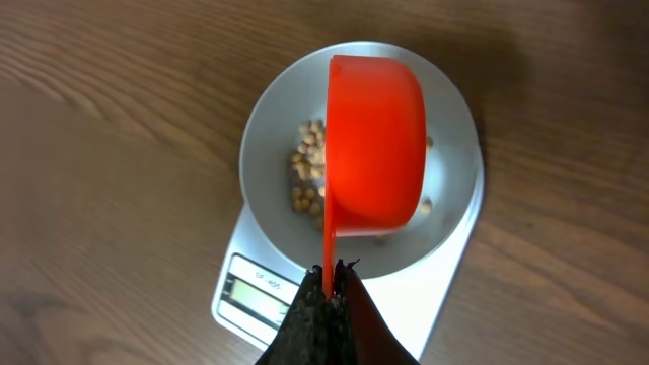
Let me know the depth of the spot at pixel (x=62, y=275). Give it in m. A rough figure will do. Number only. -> 0.33
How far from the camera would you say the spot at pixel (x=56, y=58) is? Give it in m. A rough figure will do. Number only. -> 0.36
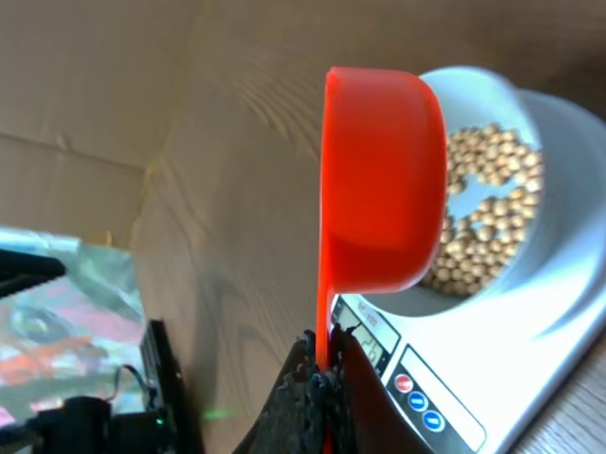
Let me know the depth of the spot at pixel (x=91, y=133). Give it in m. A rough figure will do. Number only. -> 0.85
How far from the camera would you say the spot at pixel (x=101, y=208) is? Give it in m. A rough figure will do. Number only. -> 0.94
